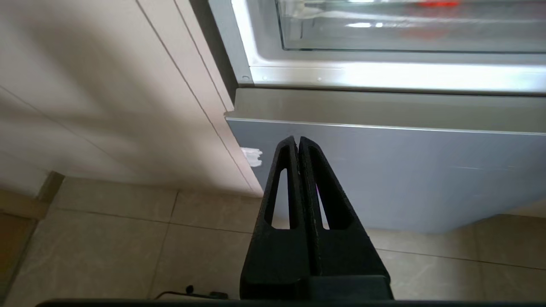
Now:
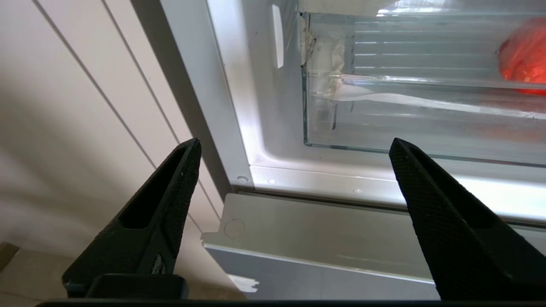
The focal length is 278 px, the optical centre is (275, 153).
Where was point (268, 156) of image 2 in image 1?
[261, 58]
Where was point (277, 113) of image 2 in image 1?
[264, 28]
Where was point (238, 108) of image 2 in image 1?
[240, 26]
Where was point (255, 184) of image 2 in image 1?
[254, 81]
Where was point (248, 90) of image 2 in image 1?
[244, 13]
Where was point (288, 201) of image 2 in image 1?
[276, 90]
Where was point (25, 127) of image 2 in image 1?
[89, 55]
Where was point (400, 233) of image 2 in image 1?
[346, 103]
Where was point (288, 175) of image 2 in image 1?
[274, 71]
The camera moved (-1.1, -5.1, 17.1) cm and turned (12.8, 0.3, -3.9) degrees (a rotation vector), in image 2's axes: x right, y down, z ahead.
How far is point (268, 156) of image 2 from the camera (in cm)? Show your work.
Same point in image 1: (261, 58)
Lens distortion: small
Corrected for the turn = (261, 58) rotated by (-12.8, -0.3, 3.9) degrees = (264, 123)
Disparity in y = 123 - 156 = -33 px
Pixels from centre = 123 - 153 = -30 px
Depth = (focal length * move down - pixels from centre * move ahead) / disparity = (278 * (-5.1) - (-30) * 17.1) / (-33) = (-1417.8 - (-513)) / (-33) = -904.8 / (-33) = 27.4 cm
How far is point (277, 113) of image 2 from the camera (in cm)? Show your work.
Same point in image 1: (264, 28)
Lens distortion: small
Corrected for the turn = (264, 28) rotated by (-12.8, -0.3, 3.9) degrees = (269, 96)
Disparity in y = 96 - 113 = -17 px
Pixels from centre = 96 - 153 = -57 px
Depth = (focal length * move down - pixels from centre * move ahead) / disparity = (278 * (-5.1) - (-57) * 17.1) / (-17) = (-1417.8 - (-974.7)) / (-17) = -443.1 / (-17) = 26.1 cm
